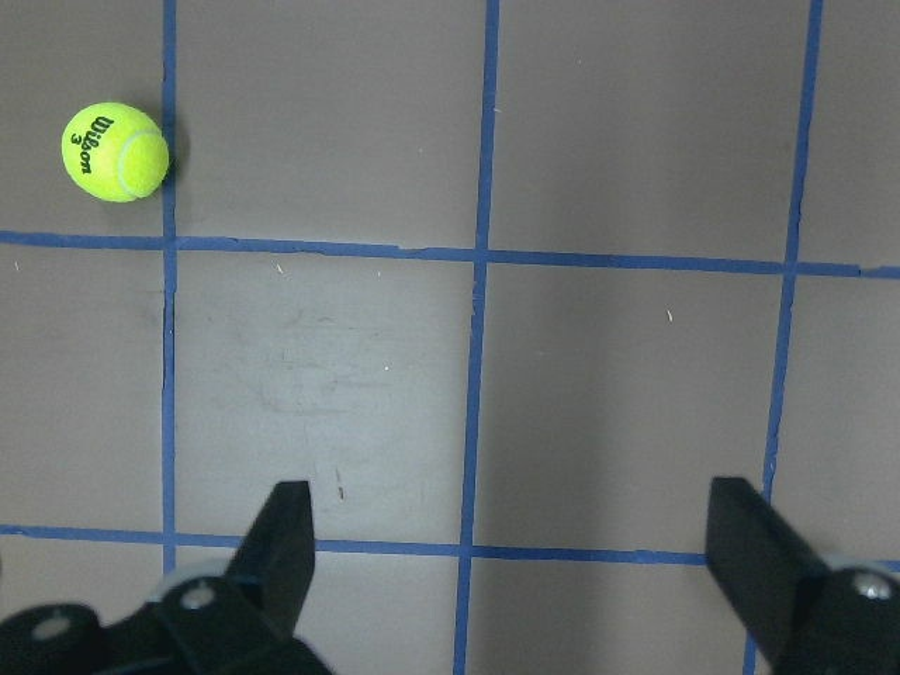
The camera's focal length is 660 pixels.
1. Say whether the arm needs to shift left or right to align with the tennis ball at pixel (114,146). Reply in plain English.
Compared with the jaws, the tennis ball at pixel (114,146) is off to the left.
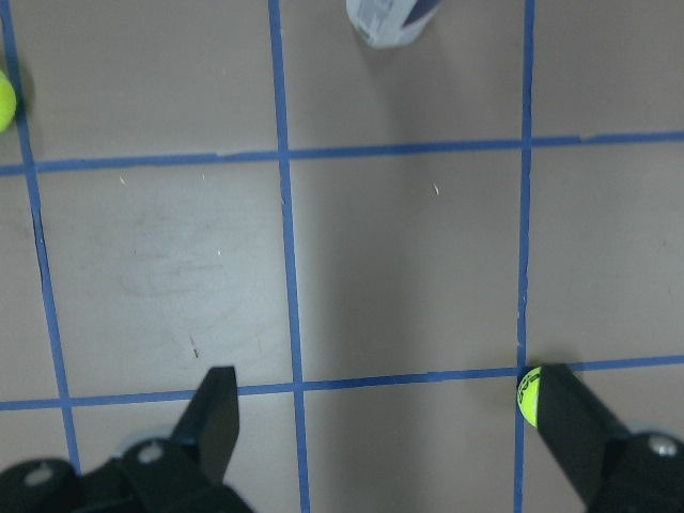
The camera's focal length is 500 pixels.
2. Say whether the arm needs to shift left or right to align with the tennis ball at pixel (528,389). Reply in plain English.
Compared with the jaws, the tennis ball at pixel (528,389) is off to the right.
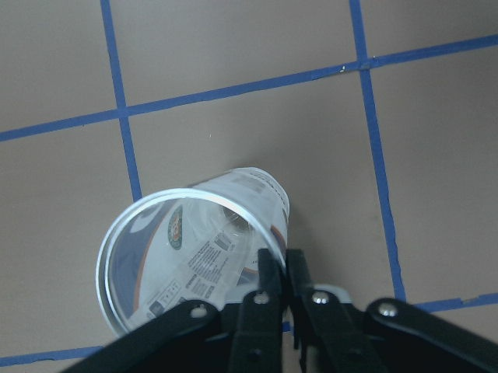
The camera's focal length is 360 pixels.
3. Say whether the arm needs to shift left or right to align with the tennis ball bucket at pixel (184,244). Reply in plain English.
Compared with the jaws, the tennis ball bucket at pixel (184,244) is off to the left.
